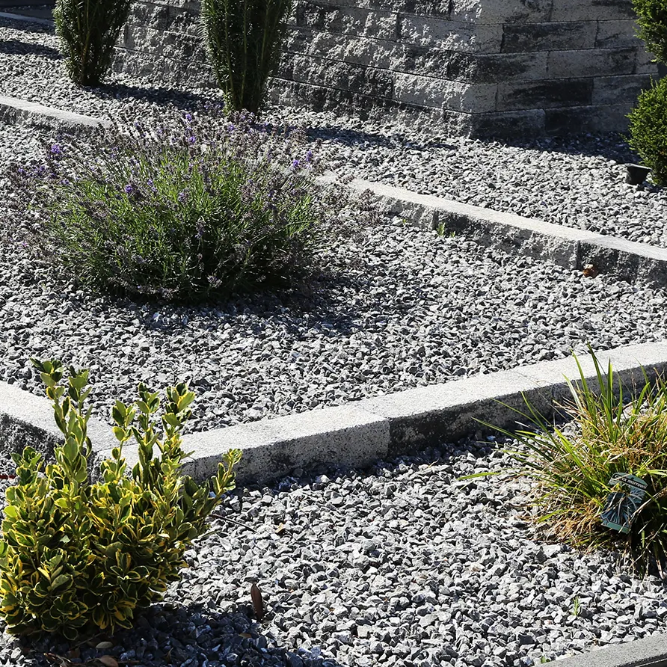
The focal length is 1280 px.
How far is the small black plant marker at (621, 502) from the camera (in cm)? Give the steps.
Edges: (631, 474), (612, 529)
Physical size across the line of sight ≈ 13.8 cm
Apparent size = √((631 − 612)² + (529 − 474)²) = 58 px
Distance from the camera = focal length × physical size / apparent size = 1280 × 13.8 / 58 = 304.6 cm
